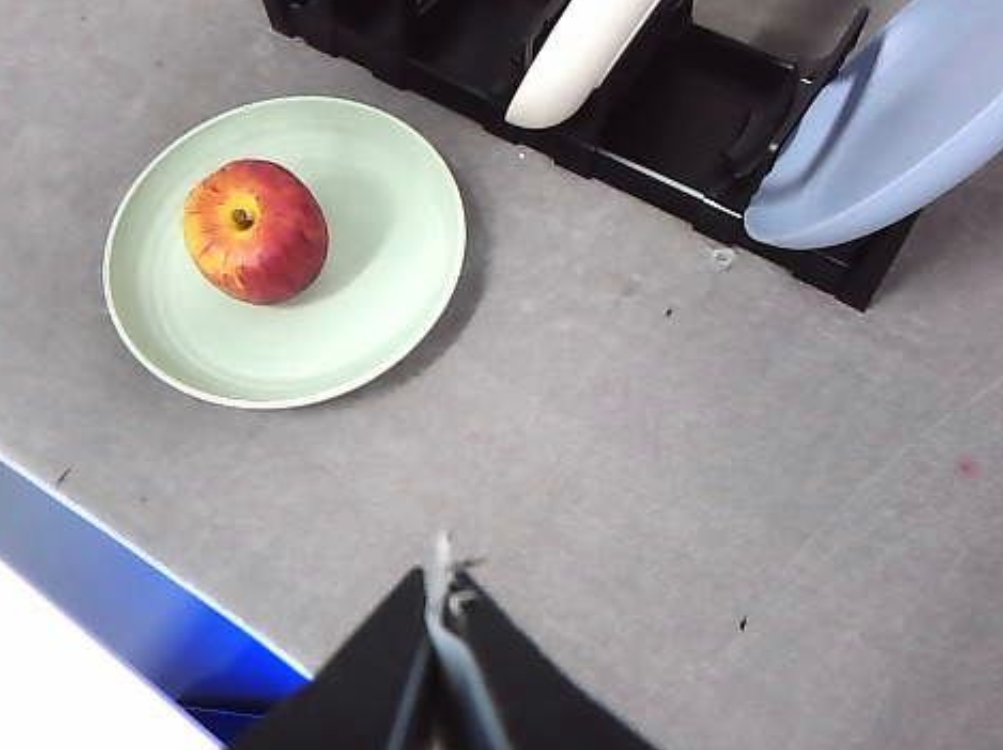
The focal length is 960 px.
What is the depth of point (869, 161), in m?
0.472
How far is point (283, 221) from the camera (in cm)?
48.1
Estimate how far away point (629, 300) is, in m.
0.518
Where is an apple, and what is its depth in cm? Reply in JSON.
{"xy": [255, 227], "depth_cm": 48.0}
